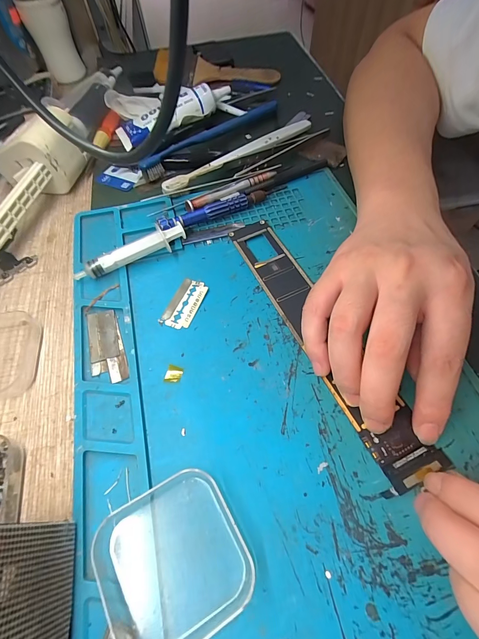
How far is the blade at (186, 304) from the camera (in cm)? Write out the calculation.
Opposite edges: (199, 281), (171, 328)
Actual span across the view ≈ 4.1 cm
Apparent span = √((199 - 171)² + (328 - 281)²) = 55 px
Focal length ≈ 310 px
Distance from the camera = focal length × actual span / apparent span = 310 × 4.1 / 55 = 23.1 cm
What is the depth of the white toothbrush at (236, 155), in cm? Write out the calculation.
Opposite edges: (161, 190), (310, 122)
Actual span across the view ≈ 16.5 cm
Apparent span = √((310 - 161)² + (190 - 122)²) = 164 px
Distance from the camera = focal length × actual span / apparent span = 310 × 16.5 / 164 = 31.2 cm
